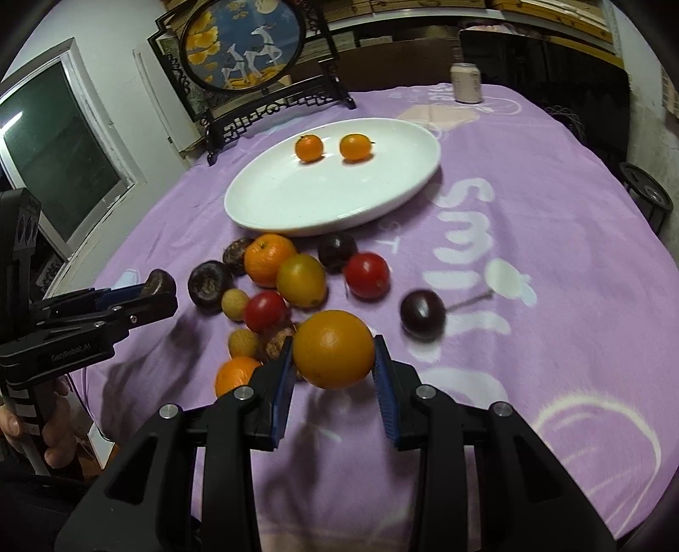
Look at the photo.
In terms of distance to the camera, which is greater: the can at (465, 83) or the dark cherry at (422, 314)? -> The can
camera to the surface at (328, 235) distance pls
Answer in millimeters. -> Around 202 millimeters
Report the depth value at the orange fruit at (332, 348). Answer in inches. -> Around 3.8 inches
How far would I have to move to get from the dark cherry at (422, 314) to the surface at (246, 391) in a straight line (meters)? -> Around 0.100 meters
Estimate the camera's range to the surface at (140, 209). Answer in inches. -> Around 42.8 inches
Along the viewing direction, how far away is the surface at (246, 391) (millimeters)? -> Around 75 millimeters
